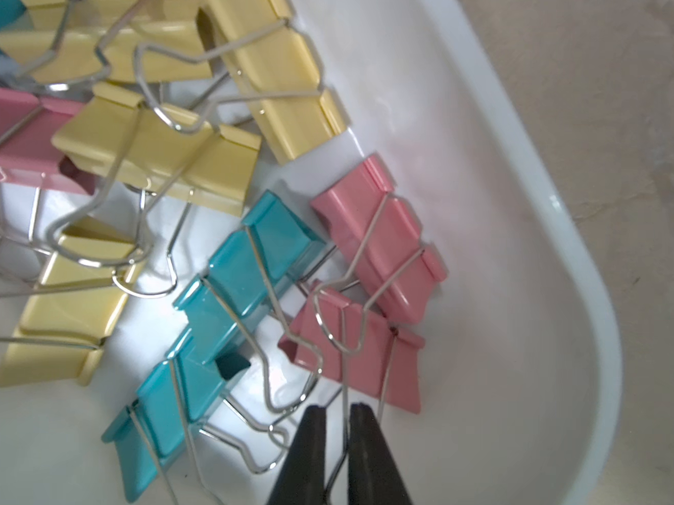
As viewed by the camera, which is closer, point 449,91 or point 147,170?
point 449,91

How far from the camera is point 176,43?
99 mm

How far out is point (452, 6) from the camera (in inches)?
2.31

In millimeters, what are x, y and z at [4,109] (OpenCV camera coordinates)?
(-103, -41, 104)

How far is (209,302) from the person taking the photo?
11.9cm

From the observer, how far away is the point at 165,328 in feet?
0.431

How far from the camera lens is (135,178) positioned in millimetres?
102

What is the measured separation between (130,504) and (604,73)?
227mm

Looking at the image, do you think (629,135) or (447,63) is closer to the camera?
(447,63)

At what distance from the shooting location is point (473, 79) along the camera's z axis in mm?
61

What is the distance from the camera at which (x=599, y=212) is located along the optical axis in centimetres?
14.2

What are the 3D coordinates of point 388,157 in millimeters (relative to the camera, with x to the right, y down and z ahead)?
(18, -32, 121)

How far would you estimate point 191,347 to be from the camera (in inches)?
4.88

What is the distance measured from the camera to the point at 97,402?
12.6cm

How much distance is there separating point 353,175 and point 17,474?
130 mm

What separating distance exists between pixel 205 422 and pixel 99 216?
0.082 m

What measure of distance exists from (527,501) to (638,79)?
0.149 m

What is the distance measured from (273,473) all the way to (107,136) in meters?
0.130

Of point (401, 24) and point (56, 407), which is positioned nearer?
point (401, 24)

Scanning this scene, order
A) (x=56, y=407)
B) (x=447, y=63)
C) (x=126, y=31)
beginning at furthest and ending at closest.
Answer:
(x=56, y=407) > (x=126, y=31) > (x=447, y=63)

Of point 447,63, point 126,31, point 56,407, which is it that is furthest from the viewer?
point 56,407

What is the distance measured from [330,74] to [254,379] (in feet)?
0.366

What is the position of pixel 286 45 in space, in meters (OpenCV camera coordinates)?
(-0.016, -0.063, 0.108)
